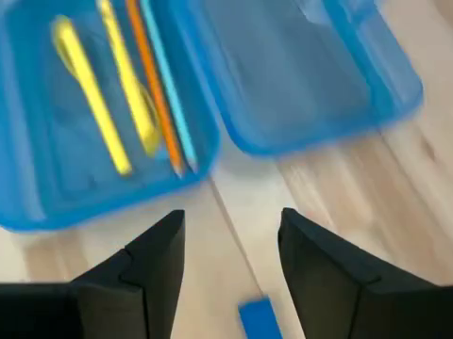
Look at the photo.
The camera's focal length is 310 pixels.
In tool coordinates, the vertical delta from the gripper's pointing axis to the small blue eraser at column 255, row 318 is 8.8 centimeters down.
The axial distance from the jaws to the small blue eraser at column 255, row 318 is 4.1 centimeters.
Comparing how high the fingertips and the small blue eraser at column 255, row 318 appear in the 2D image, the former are higher.
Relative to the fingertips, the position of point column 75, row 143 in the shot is higher.
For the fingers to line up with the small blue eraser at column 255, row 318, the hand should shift 1.9 centimeters right.
